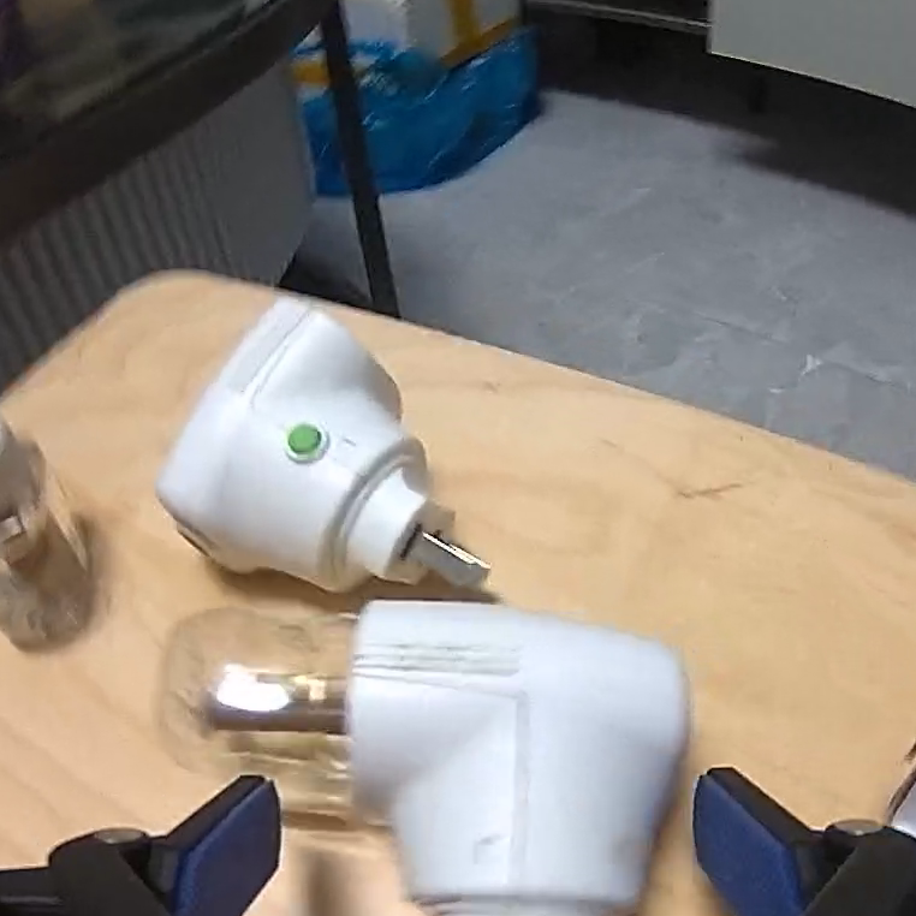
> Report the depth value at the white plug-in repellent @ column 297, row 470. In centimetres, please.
18.8 centimetres, roughly.
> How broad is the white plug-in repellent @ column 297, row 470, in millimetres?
I'd estimate 65 millimetres.
